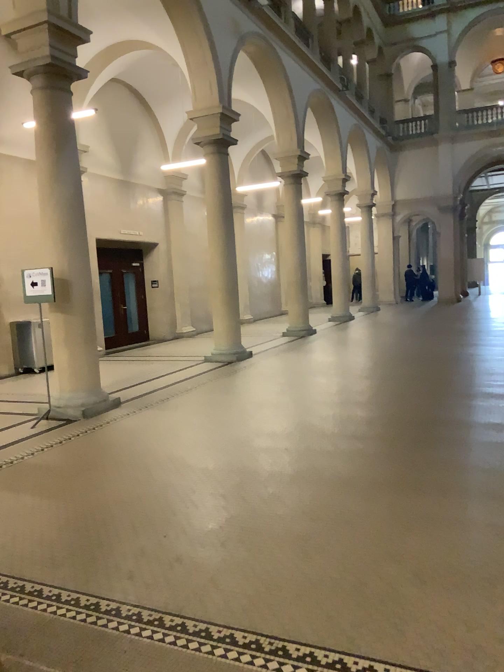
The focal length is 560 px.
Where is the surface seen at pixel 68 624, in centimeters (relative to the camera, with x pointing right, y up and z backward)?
(-84, -137, -257)

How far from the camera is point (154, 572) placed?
298 centimetres

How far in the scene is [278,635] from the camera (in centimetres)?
240

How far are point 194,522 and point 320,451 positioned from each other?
1555 millimetres

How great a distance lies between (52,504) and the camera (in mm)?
3992

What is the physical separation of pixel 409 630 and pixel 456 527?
3.42ft

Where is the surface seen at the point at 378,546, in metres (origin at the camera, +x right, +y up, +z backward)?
(0.71, -1.22, -3.12)

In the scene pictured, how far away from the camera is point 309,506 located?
3695 millimetres

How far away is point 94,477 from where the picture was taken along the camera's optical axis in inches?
176

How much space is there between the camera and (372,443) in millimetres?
4867

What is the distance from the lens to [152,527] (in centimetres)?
352

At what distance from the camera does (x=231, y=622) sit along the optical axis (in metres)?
2.51

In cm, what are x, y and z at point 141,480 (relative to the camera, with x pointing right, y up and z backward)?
(-85, -118, -435)

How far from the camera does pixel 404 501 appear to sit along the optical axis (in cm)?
369
